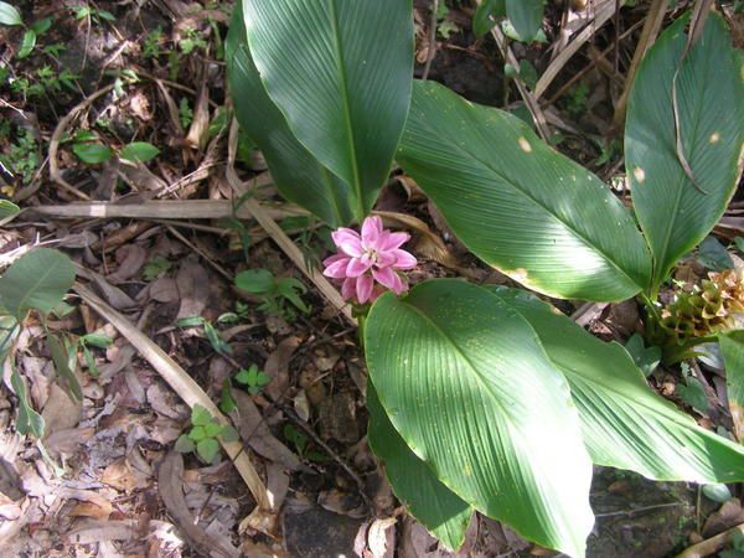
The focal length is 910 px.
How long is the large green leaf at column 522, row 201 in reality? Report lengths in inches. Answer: 10.6 in.
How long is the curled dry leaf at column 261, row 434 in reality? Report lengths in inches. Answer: 3.8 in.
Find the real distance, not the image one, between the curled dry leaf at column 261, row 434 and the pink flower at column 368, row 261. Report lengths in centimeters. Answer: 21.6 cm.
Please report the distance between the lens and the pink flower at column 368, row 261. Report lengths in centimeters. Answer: 80.0 cm.
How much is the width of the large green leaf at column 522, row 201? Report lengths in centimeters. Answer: 12.1 cm.
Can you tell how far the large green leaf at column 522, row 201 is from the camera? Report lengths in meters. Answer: 0.860 m.
